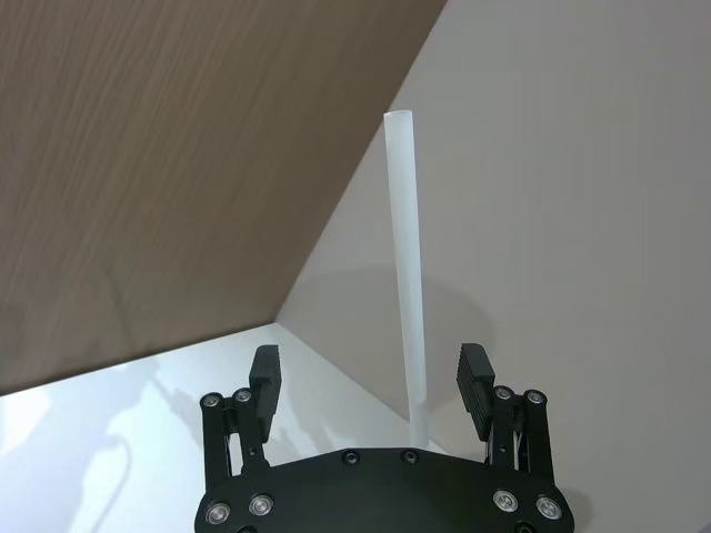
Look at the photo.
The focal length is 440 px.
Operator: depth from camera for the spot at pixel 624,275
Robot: about 23.2 in
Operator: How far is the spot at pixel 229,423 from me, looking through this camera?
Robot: about 6.1 in
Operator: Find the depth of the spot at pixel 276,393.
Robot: about 6.7 in
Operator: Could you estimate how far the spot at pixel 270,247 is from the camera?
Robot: about 26.6 in
